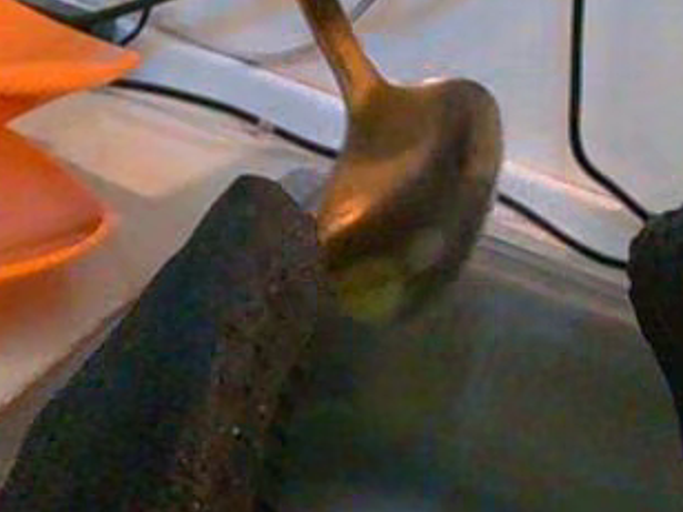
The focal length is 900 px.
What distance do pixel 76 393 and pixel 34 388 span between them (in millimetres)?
162

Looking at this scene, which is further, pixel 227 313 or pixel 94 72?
pixel 94 72

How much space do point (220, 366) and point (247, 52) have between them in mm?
525

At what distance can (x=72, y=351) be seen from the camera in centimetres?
25.0

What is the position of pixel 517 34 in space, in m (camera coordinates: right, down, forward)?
(0.110, -0.138, 0.538)

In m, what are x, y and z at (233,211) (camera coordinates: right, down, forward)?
(-0.011, -0.005, 0.094)

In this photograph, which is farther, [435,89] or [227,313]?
[435,89]

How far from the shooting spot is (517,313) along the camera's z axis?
0.488m

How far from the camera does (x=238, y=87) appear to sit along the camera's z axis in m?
0.568

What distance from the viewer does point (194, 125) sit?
53.3cm

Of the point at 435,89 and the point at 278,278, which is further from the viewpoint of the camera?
the point at 435,89

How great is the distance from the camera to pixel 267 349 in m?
0.079

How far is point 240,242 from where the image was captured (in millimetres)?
86

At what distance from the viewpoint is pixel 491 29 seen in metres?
0.540

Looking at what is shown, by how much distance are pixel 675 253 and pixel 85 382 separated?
0.061m

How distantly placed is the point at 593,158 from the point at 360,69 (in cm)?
41.6

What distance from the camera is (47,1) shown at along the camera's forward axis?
1.809 ft

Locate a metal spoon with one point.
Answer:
(404,182)
